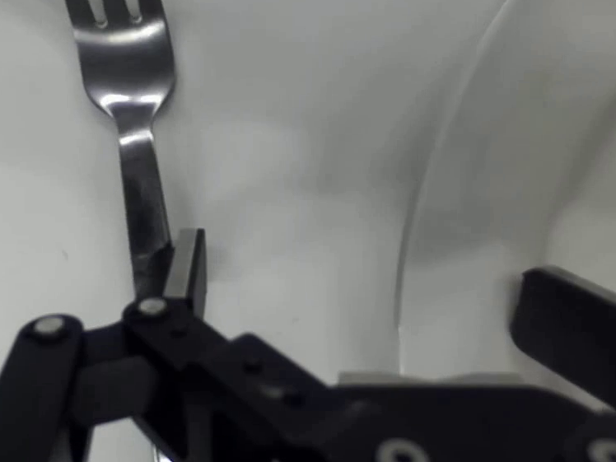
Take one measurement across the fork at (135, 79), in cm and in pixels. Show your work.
True size ≈ 2.4 cm
Endpoints: (87, 92), (174, 70)
Size in the image = √((174 - 87)² + (92 - 70)²) = 90 px
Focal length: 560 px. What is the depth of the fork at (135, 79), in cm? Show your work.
Distance from the camera = focal length · true size / size in the image = 560 · 2.4 / 90 = 14.9 cm
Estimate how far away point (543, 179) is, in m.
0.155
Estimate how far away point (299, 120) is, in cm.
15.4
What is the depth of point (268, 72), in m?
0.152
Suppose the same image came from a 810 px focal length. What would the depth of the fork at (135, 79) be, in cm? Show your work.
Distance from the camera = focal length · true size / size in the image = 810 · 2.4 / 90 = 21.6 cm
